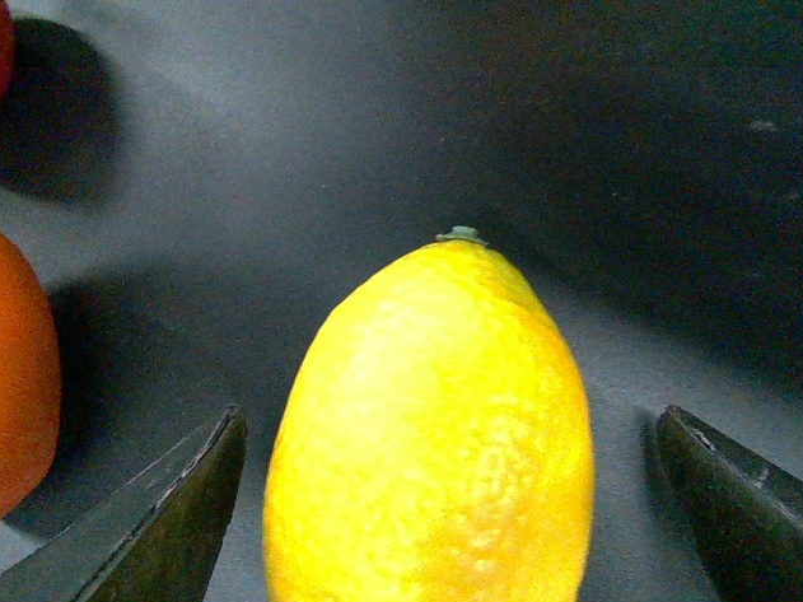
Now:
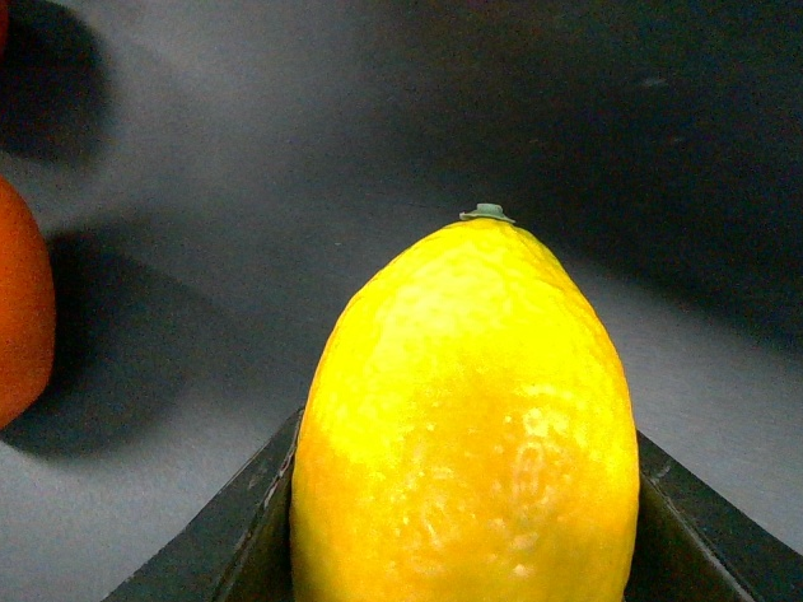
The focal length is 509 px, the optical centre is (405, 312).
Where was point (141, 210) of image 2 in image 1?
[158, 262]
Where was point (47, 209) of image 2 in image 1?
[54, 259]
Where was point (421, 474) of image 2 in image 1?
moved
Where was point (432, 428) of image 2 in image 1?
moved
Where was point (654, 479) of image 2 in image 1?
on the gripper
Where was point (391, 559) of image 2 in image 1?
moved
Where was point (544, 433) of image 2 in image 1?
moved
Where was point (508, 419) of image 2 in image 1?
moved
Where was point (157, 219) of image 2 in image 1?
[175, 272]
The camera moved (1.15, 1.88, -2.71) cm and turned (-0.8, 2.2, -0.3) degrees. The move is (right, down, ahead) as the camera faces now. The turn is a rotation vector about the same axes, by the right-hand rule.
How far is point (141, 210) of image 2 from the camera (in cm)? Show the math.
Same point in image 1: (158, 262)
Lens distortion: small
With the camera's turn undone = (158, 262) rotated by (0.8, -2.2, 0.3) degrees = (133, 252)
Parallax in y = 252 - 210 = 42 px
Pixels from centre = 252 - 312 = -60 px
Depth = (focal length * move down - pixels from centre * move ahead) / parallax = (509 * 1.88 - (-60) * (-2.71)) / 42 = (956.92 - 162.6) / 42 = 794.32 / 42 = 18.9 cm
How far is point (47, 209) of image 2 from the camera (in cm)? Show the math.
Same point in image 1: (54, 259)
Lens distortion: small
With the camera's turn undone = (54, 259) rotated by (0.8, -2.2, 0.3) degrees = (24, 248)
Parallax in y = 248 - 209 = 39 px
Pixels from centre = 248 - 312 = -64 px
Depth = (focal length * move down - pixels from centre * move ahead) / parallax = (509 * 1.88 - (-64) * (-2.71)) / 39 = (956.92 - 173.44) / 39 = 783.48 / 39 = 20.1 cm
